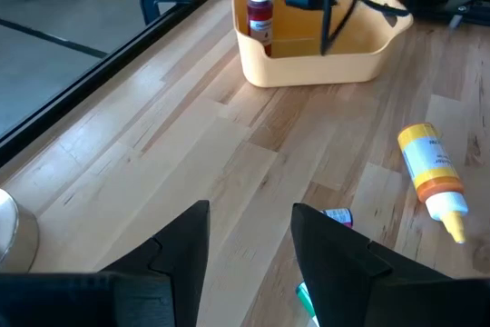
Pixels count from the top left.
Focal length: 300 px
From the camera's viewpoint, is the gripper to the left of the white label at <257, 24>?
yes

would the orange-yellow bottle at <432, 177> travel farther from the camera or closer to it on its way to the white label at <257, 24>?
farther

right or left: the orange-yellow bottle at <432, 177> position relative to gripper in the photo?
right

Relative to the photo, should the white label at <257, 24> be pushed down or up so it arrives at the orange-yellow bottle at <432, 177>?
down

